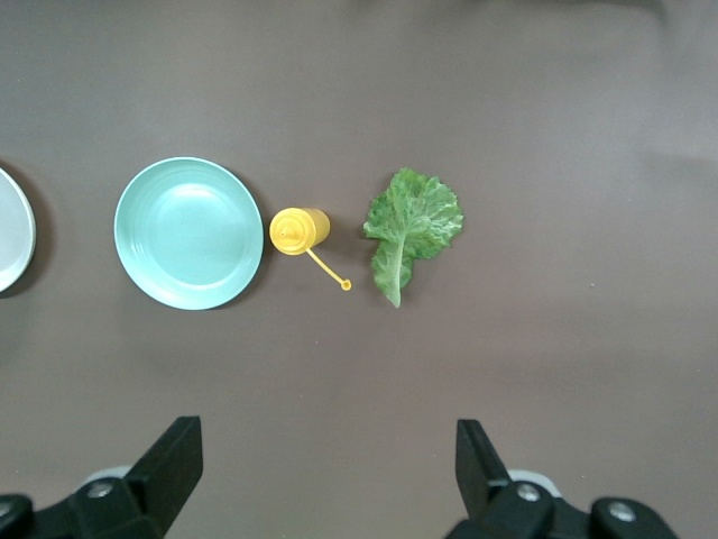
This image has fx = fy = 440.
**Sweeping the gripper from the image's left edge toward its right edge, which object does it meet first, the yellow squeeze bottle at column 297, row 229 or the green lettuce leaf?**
the yellow squeeze bottle

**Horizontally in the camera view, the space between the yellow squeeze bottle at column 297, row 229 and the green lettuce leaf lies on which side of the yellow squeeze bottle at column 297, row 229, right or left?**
right

